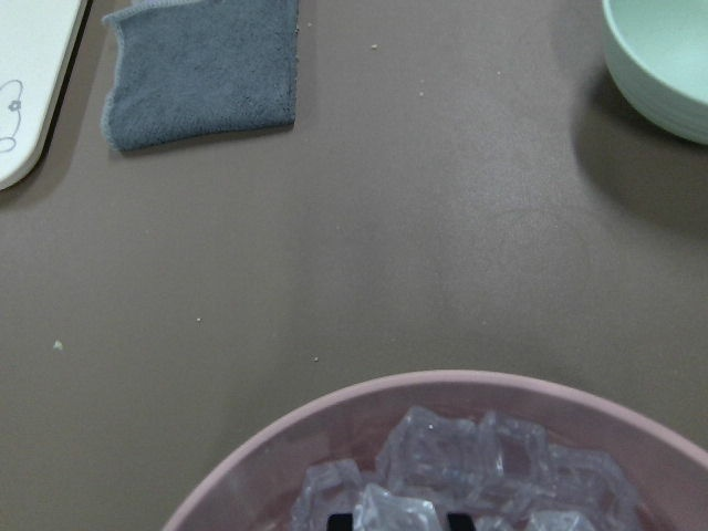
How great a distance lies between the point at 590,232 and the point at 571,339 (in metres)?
0.06

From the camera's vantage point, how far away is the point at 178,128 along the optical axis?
0.32 meters

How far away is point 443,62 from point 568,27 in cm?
7.5

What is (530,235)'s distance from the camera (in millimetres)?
259

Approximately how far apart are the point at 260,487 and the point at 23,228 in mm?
259

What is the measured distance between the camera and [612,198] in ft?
0.85

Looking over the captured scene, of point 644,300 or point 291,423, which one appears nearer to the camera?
point 291,423

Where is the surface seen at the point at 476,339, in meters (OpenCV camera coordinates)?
(0.058, 0.036, 0.245)

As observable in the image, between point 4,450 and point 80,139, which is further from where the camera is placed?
point 80,139

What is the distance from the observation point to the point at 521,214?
0.866ft

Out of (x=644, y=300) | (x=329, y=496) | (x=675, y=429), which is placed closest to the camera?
(x=329, y=496)

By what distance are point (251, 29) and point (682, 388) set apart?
0.32 meters

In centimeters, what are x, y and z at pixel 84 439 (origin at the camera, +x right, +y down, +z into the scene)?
(-14.0, 9.1, 26.3)

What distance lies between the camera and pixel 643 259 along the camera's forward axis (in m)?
0.24

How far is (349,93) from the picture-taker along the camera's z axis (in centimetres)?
31.4

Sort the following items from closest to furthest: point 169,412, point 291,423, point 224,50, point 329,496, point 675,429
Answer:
point 291,423, point 329,496, point 675,429, point 169,412, point 224,50

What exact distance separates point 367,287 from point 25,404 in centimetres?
19.6

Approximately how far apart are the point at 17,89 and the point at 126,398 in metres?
0.26

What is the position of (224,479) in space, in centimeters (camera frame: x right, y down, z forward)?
(-3.8, 6.2, 14.7)

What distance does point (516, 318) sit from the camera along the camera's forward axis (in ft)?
0.80

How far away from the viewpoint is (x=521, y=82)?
293mm

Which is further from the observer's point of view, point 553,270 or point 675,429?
point 553,270

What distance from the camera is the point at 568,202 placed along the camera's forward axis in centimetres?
26.1
